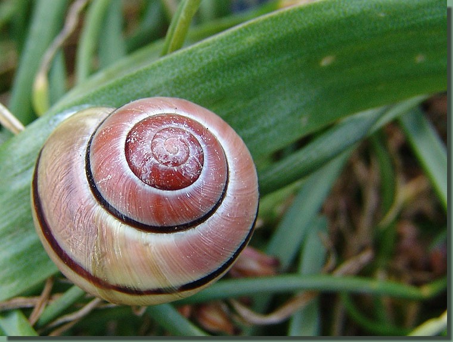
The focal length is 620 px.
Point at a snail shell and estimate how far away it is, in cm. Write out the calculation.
Position in the image: (144, 199)
Edges: (33, 208), (257, 190)
Size in pixels = sqrt((257 - 33)^2 + (208 - 190)^2) = 225 px
True size ≈ 2.1 cm
Distance = focal length * true size / size in pixels = 620 * 2.1 / 225 = 5.8 cm
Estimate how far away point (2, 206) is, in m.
0.07
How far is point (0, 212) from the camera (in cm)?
6.7
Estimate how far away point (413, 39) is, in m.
0.07
